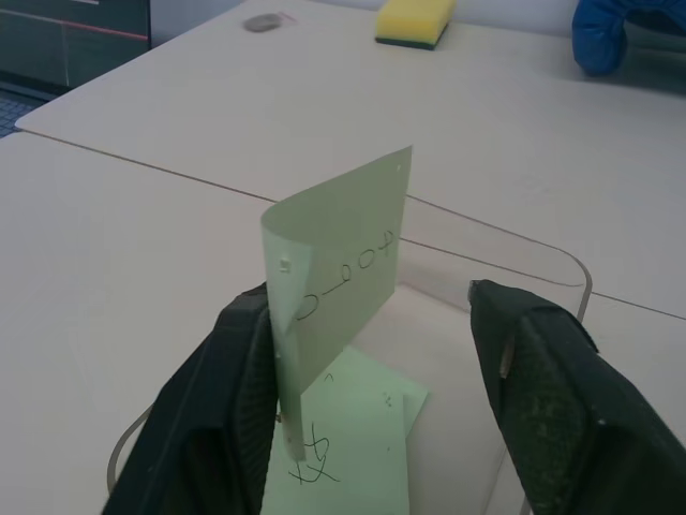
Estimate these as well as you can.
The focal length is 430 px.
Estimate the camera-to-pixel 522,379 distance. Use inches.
Approximately 2.8 inches
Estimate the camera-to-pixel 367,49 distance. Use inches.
Approximately 18.5 inches
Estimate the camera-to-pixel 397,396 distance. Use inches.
Approximately 7.0 inches
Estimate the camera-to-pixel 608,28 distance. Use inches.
Approximately 13.9 inches
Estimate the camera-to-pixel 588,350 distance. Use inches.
Approximately 2.6 inches
